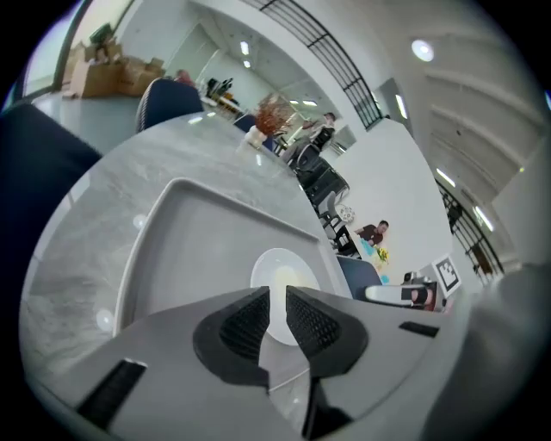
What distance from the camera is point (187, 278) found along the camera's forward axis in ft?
0.387

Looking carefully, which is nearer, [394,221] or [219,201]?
[219,201]

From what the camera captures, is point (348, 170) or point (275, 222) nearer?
point (275, 222)

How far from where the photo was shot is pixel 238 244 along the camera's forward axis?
0.195m

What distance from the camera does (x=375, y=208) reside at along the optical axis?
8.175 ft

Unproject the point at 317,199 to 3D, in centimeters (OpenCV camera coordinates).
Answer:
(101.9, -56.2, 318.5)

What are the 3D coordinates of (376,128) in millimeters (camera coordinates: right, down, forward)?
(3038, -2836, 2879)

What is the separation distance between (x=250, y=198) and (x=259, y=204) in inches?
1.03

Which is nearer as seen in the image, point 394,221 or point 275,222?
point 275,222

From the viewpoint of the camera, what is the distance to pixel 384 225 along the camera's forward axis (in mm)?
2149

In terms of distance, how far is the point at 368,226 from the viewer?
7.792ft

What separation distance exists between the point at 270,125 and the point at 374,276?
87.0 centimetres

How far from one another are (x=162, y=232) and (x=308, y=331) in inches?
6.79

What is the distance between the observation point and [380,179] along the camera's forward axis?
2.552m

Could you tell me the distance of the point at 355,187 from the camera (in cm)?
298.8

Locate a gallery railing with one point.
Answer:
(327, 52)

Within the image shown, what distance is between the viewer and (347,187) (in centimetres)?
297.3

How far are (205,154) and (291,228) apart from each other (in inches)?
11.28
